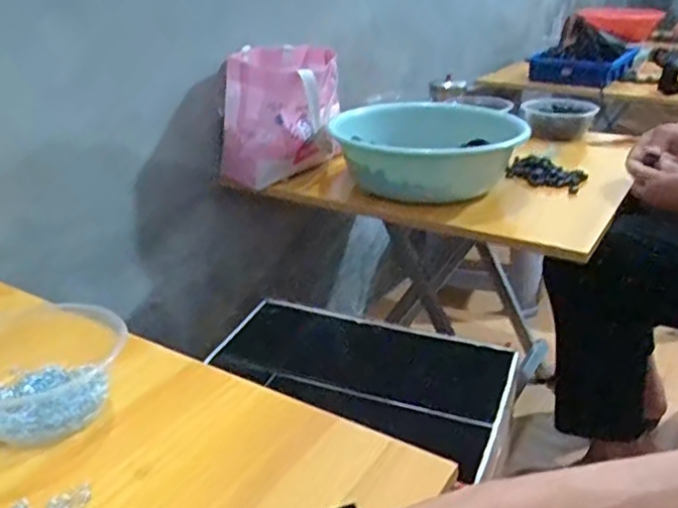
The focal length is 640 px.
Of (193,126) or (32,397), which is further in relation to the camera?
(193,126)

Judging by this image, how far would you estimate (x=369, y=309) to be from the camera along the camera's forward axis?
1648 mm

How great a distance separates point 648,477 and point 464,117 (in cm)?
86.2

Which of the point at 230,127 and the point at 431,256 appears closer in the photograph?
the point at 230,127

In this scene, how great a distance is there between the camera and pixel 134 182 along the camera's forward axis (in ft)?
3.023

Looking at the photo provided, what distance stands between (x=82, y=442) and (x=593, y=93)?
67.63 inches

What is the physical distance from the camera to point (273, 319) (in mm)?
979

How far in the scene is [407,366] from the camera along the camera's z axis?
95.0 centimetres

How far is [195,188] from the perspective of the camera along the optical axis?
102.7 centimetres

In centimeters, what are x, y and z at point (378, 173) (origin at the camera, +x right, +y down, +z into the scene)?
(5.9, -11.9, 94.6)

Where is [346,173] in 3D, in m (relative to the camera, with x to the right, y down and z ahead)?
(0.013, -0.133, 1.063)

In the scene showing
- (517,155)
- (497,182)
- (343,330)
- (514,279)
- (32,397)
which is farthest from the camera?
(514,279)

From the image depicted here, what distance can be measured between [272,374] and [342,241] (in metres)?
0.498

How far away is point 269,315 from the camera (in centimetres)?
97.8

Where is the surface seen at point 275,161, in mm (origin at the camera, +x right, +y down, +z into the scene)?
(-99, -144, 1001)

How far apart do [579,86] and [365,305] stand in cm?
87.9

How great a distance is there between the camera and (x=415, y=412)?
987 millimetres

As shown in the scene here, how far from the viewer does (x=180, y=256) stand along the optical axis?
3.387 feet

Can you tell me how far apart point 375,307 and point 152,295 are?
761 mm

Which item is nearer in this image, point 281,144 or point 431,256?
point 281,144

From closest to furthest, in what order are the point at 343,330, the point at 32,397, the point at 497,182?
1. the point at 32,397
2. the point at 343,330
3. the point at 497,182

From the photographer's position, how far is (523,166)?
1.063m

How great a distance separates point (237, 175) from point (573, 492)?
82.8 centimetres
